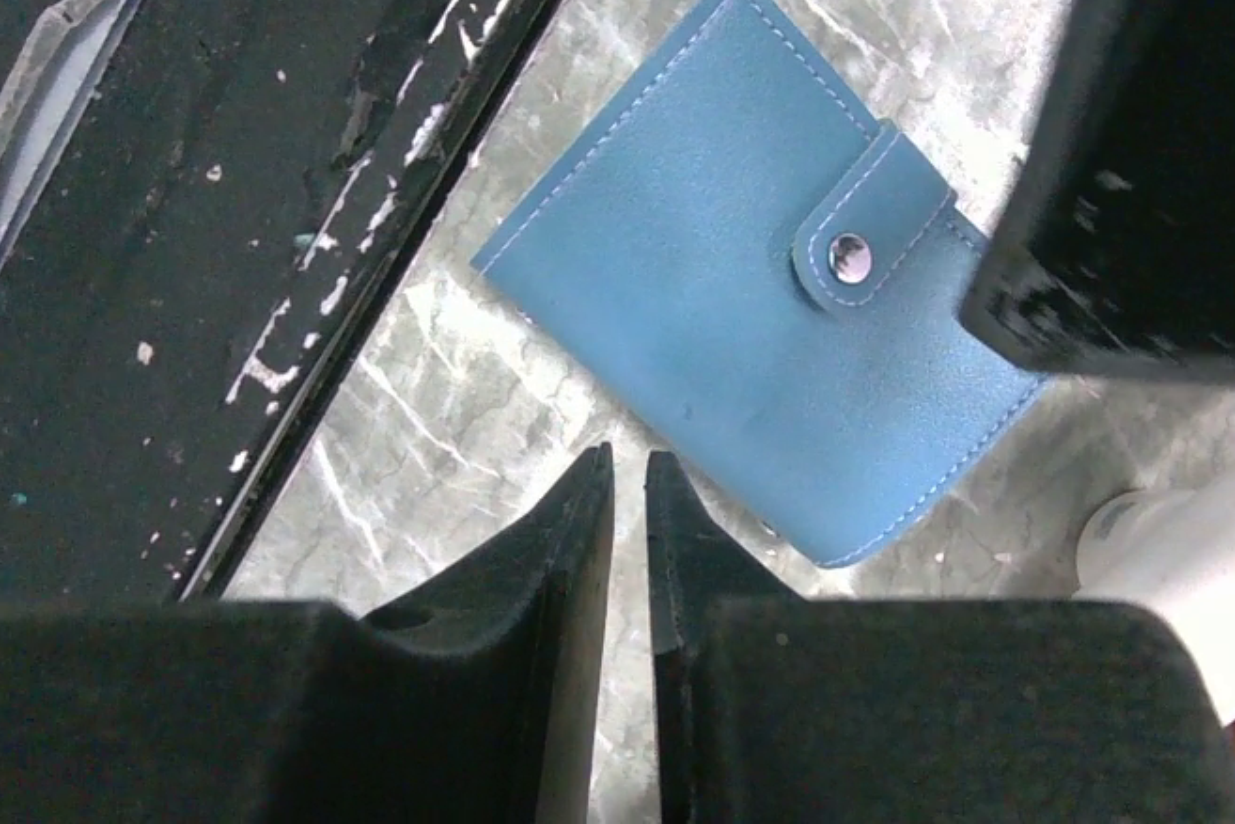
how wide is the blue cover at (816, 386), more than 23 cm?
[a] Yes [b] No
Answer:
b
